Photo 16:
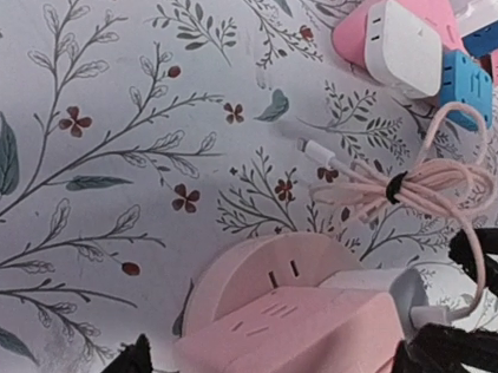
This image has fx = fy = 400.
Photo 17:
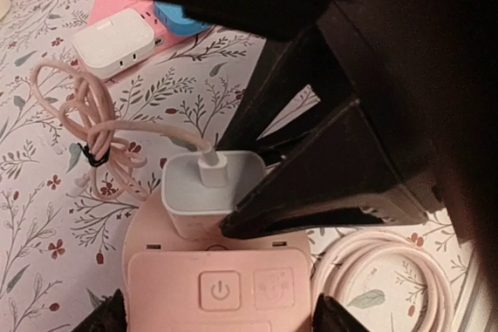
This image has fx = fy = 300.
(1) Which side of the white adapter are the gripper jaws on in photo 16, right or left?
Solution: left
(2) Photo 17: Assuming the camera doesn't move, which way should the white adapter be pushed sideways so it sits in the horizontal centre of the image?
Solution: right
